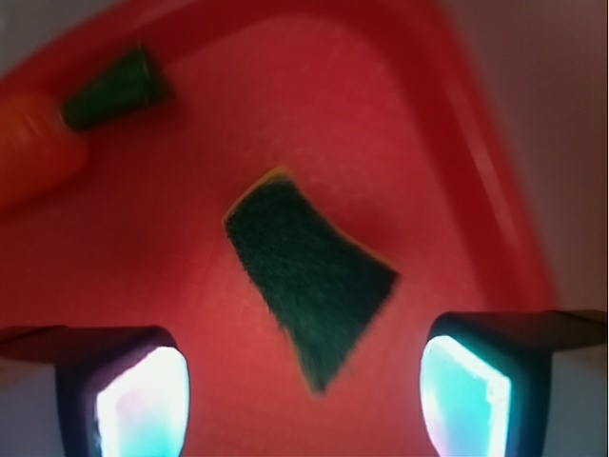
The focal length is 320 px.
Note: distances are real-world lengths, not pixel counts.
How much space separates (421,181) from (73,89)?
5.57 inches

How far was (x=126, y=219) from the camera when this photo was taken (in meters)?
0.126

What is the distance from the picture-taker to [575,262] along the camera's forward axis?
6.06 inches

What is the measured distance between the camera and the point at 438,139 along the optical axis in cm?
13.4

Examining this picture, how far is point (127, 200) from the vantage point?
0.409 ft

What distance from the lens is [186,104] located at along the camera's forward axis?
0.122 meters

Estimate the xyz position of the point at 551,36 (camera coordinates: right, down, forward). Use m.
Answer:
(0.128, -0.096, 0.134)

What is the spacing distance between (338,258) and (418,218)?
5.4cm

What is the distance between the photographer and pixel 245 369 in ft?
0.461

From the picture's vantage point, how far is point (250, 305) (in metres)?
0.137

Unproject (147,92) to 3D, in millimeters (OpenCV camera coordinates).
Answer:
(-48, -48, 104)

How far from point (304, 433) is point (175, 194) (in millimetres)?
127

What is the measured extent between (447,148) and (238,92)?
9.2 centimetres

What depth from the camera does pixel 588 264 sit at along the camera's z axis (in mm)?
155

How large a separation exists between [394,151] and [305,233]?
5.9 cm

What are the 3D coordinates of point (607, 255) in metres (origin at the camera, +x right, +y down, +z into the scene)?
(0.178, 0.013, 0.156)

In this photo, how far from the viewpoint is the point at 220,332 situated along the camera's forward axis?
0.137 meters

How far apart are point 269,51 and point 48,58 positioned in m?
0.084
